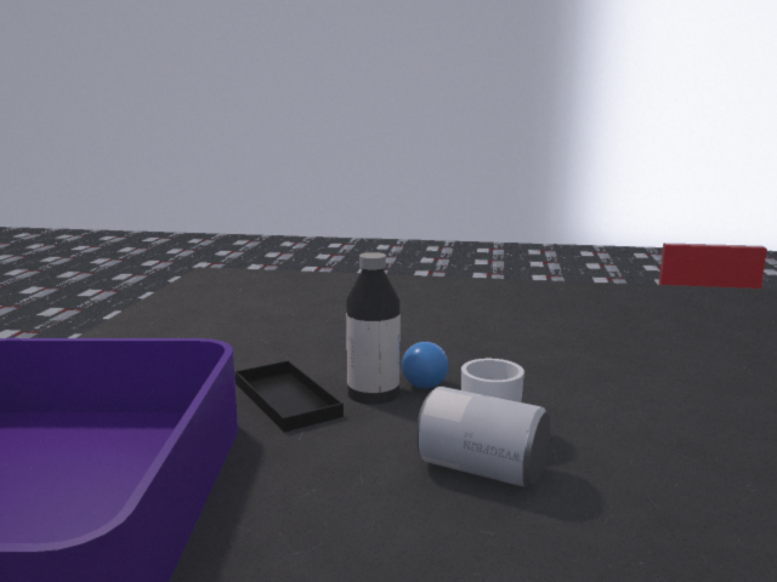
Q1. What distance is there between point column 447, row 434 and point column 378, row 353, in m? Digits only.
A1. 0.18

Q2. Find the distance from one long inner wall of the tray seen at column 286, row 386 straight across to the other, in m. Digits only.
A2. 0.07

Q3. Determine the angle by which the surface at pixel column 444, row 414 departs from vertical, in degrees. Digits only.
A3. 46

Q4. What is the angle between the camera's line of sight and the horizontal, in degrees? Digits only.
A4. 16

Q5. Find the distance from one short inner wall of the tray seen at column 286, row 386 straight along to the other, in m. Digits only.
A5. 0.15

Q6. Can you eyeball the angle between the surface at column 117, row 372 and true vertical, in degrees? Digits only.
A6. 0

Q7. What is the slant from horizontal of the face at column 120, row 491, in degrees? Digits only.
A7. 0

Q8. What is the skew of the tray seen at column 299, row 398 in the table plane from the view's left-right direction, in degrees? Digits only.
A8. 59

